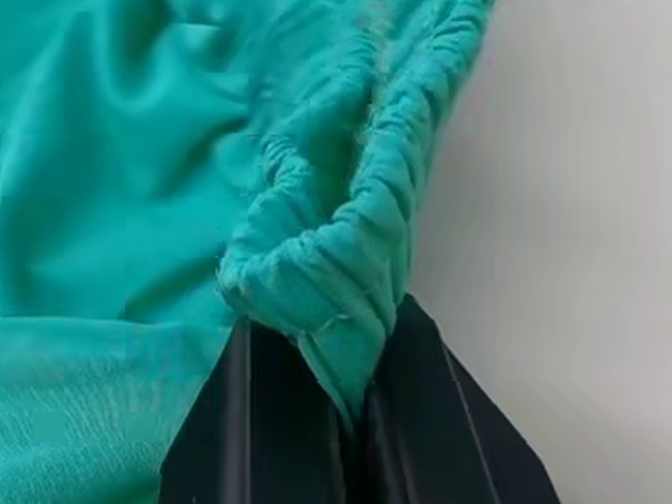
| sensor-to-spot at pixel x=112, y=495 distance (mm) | 85 |
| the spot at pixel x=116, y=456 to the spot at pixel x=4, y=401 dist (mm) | 16 |
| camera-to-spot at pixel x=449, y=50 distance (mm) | 77 |
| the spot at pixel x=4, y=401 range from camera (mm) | 89 |
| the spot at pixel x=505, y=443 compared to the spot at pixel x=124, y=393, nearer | spot at pixel x=505, y=443 |
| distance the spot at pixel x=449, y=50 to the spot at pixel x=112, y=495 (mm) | 61 |
